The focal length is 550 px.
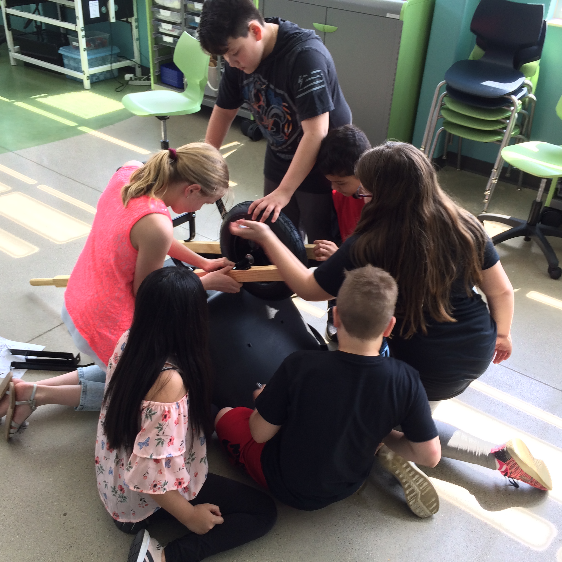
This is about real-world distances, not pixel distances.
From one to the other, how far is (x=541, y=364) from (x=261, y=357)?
129 centimetres

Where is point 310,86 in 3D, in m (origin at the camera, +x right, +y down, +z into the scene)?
(0.10, -0.68, 1.91)

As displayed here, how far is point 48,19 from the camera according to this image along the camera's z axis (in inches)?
202

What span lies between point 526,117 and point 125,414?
3.25 m

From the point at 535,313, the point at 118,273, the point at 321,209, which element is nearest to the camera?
the point at 118,273

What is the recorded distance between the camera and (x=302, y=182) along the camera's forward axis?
2102mm

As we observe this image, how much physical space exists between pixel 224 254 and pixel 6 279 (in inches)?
52.6

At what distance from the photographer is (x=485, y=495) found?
180 centimetres

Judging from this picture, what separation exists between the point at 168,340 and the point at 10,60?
224 inches

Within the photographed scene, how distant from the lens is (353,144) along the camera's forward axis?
1895mm

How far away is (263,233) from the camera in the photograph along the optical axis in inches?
64.9

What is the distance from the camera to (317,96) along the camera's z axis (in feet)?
6.28

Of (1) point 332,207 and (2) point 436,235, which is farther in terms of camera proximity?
(1) point 332,207

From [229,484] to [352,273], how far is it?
75cm

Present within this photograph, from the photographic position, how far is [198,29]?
1.80 metres

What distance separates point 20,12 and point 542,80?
15.8 ft

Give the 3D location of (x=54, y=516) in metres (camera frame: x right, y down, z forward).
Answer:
(-0.69, 0.71, 1.66)

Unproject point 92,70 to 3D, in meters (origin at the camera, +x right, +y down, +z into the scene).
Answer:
(-1.79, -1.99, 5.21)

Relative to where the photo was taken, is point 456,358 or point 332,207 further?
point 332,207

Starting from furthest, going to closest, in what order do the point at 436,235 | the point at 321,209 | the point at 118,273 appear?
1. the point at 321,209
2. the point at 118,273
3. the point at 436,235

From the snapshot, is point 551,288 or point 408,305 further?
point 551,288

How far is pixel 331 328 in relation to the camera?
7.97 feet

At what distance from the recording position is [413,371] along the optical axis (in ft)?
4.68
